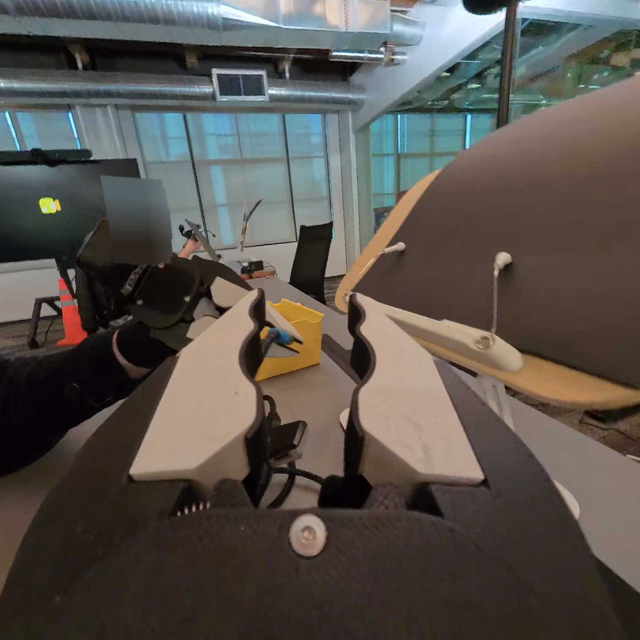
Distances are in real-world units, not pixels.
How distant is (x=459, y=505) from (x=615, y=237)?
237mm

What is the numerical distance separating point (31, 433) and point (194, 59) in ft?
16.57

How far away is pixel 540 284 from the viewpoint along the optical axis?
223 millimetres

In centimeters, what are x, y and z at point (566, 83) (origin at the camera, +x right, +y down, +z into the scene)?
(284.5, -274.3, 376.1)

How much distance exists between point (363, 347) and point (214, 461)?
0.187ft

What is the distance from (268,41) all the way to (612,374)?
13.307 feet

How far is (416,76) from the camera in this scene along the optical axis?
3.63 m

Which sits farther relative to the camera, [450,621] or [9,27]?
[9,27]

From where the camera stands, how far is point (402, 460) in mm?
65

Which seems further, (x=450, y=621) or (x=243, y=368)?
(x=243, y=368)

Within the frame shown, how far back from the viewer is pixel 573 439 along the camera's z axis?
1.204 ft

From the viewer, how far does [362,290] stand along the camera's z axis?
0.39m

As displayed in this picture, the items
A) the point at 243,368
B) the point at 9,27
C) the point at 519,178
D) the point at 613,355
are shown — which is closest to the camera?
the point at 243,368

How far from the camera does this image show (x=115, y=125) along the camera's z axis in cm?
403.3

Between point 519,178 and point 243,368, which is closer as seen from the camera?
point 243,368

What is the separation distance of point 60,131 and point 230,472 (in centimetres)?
576.1

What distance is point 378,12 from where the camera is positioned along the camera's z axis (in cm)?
311.8

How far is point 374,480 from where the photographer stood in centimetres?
7.5

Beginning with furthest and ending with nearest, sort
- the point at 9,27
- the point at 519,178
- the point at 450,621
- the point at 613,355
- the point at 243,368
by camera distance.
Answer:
the point at 9,27
the point at 519,178
the point at 613,355
the point at 243,368
the point at 450,621

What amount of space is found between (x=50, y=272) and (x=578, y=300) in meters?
5.65

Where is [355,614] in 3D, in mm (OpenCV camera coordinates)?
(5, 40, 41)

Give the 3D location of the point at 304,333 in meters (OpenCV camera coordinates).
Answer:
(-0.032, 0.027, 0.581)

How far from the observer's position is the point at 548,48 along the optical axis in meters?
3.30
